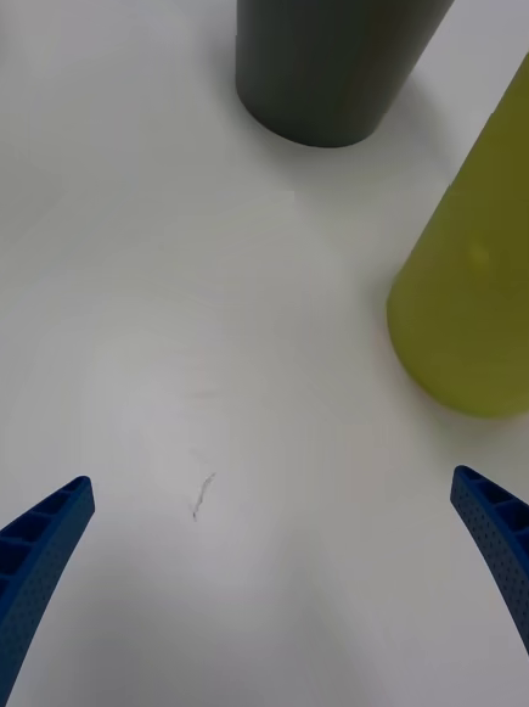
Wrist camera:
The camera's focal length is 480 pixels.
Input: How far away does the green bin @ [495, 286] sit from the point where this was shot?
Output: approximately 25.5 cm
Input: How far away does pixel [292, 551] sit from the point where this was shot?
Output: approximately 30.5 cm
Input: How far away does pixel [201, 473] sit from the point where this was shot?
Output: approximately 31.3 cm
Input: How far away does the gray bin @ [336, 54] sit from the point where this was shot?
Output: approximately 36.2 cm
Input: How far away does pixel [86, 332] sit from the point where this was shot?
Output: approximately 33.4 cm
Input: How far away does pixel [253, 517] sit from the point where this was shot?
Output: approximately 30.9 cm
